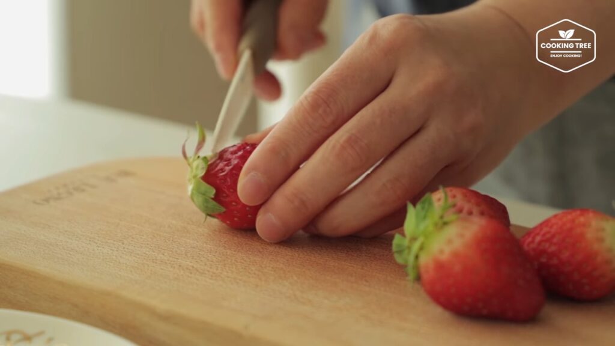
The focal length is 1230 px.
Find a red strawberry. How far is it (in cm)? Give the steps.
Pixel: (468, 264)
Edge pixels: (404, 223), (540, 307)
Apparent size = √((540 - 404)² + (307 - 223)²) = 160 px
Physical size ≈ 4.9 cm
Depth = focal length · physical size / apparent size = 1230 · 4.9 / 160 = 37.7 cm
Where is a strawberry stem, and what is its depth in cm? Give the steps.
Pixel: (420, 230)
Edge pixels: (402, 264), (443, 189)
Apparent size = √((443 - 402)² + (264 - 189)²) = 85 px
Physical size ≈ 2.7 cm
Depth = focal length · physical size / apparent size = 1230 · 2.7 / 85 = 39.1 cm
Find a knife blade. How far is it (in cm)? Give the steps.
Pixel: (235, 102)
Edge pixels: (218, 151), (251, 50)
Apparent size = √((251 - 218)² + (151 - 50)²) = 106 px
Physical size ≈ 4.2 cm
Depth = focal length · physical size / apparent size = 1230 · 4.2 / 106 = 48.7 cm
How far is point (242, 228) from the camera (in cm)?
46.4
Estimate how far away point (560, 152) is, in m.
0.650
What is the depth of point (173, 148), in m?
0.659
